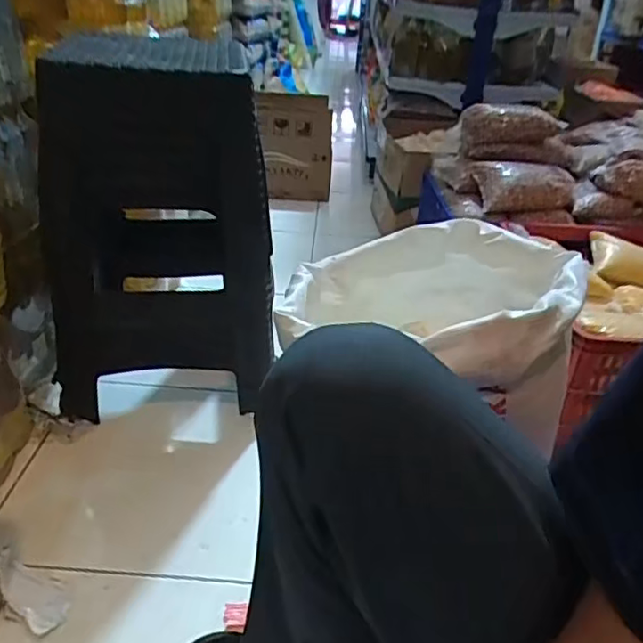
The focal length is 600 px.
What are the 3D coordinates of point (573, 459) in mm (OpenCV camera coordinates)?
(132, 73, 314)

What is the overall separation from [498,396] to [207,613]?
1.579ft

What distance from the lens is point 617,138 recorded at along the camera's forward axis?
1.35 metres

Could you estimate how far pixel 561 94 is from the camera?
80.16 inches

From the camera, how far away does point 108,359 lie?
97.8 cm

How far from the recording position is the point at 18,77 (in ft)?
3.13

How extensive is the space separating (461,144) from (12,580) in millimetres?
1237

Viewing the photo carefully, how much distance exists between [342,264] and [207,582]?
1.492 ft

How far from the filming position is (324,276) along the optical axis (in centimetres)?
73.0

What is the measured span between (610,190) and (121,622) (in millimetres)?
1208

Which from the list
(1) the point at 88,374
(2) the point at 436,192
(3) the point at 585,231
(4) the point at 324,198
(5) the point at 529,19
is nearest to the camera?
(1) the point at 88,374

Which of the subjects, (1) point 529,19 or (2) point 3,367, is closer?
(2) point 3,367

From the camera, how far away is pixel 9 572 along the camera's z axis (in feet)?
2.53

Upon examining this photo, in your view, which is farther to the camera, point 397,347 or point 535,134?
point 535,134

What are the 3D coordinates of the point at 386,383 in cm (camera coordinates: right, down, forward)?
(3.9, 3.7, 35.8)

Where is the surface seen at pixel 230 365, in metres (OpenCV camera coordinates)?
(-0.158, 0.076, 1.033)

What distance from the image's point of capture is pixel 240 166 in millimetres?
1017

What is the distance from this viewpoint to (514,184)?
1280 millimetres

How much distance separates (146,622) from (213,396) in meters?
0.45

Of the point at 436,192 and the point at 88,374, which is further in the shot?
the point at 436,192

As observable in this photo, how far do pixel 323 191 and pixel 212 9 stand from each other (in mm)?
1086

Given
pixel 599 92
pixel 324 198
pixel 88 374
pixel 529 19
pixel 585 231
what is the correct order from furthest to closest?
pixel 599 92 > pixel 324 198 > pixel 529 19 > pixel 585 231 > pixel 88 374

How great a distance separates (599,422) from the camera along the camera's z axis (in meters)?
0.31
